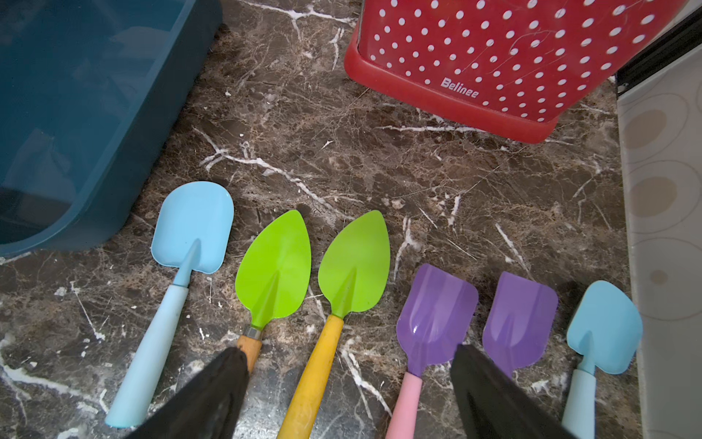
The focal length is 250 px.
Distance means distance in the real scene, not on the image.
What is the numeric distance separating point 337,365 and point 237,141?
0.26 meters

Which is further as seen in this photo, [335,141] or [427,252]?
[335,141]

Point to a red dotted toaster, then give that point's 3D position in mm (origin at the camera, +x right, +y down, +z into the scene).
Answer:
(493, 57), at (141, -147, 240)

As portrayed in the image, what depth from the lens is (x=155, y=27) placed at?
1.017 feet

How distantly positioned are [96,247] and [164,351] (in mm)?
127

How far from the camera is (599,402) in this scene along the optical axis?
0.26 m

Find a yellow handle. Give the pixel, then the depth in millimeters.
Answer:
(316, 377), 217 millimeters

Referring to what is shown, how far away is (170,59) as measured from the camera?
23.1 cm

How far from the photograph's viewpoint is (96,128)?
271 mm

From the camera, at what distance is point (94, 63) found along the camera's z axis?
0.29 metres

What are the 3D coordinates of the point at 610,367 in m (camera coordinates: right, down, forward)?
(0.279, 0.149, 0.262)

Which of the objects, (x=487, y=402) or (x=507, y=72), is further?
(x=507, y=72)

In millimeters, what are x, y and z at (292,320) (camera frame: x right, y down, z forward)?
(-59, 98, 252)

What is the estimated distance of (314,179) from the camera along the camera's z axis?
292 mm

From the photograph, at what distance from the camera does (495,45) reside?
0.23 meters

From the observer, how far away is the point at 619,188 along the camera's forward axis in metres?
0.34

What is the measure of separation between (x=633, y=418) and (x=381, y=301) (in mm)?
294

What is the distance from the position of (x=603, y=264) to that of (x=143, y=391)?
505mm

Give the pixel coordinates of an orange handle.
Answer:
(250, 350)

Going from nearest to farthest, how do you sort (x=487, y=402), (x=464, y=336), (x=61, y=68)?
(x=487, y=402), (x=464, y=336), (x=61, y=68)
